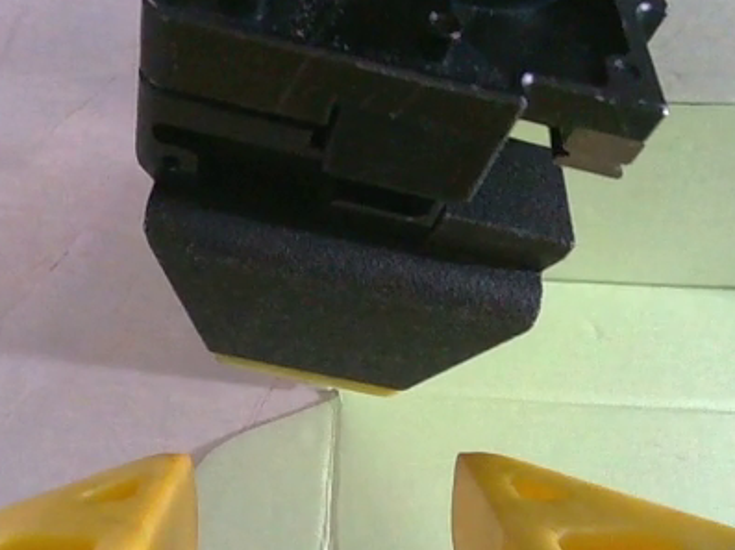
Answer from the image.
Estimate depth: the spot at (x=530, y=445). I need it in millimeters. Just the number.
194
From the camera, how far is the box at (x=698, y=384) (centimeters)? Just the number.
21
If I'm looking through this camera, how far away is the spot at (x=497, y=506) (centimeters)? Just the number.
8
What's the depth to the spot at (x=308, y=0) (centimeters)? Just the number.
8
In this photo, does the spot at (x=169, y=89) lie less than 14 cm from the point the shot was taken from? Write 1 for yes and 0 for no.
1
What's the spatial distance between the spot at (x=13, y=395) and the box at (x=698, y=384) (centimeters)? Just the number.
19
